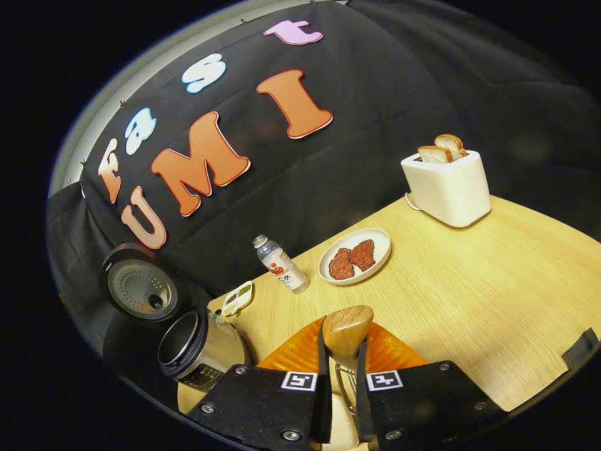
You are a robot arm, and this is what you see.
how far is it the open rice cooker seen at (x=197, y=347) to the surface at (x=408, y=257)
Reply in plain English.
Taking depth into account, the open rice cooker seen at (x=197, y=347) and the surface at (x=408, y=257) are 464 mm apart.
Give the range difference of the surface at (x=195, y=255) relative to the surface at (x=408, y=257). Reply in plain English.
With the surface at (x=408, y=257) set to zero depth, the surface at (x=195, y=255) sits at 421 mm.
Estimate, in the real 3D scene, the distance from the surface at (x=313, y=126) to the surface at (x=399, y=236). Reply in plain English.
The straight-line distance between the surface at (x=313, y=126) and the surface at (x=399, y=236) is 464 mm.
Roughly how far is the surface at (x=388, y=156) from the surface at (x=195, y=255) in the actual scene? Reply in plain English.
The 3D distance between the surface at (x=388, y=156) and the surface at (x=195, y=255) comes to 888 mm.
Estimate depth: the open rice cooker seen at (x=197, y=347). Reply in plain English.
In this image, the depth of the open rice cooker seen at (x=197, y=347) is roughly 254 mm.
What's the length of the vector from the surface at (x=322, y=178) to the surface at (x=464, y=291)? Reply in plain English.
The straight-line distance between the surface at (x=322, y=178) and the surface at (x=464, y=291) is 554 mm.
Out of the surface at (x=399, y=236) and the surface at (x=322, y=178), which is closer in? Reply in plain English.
In this photo, of the surface at (x=399, y=236) and the surface at (x=322, y=178), the one closer to the camera is the surface at (x=399, y=236).
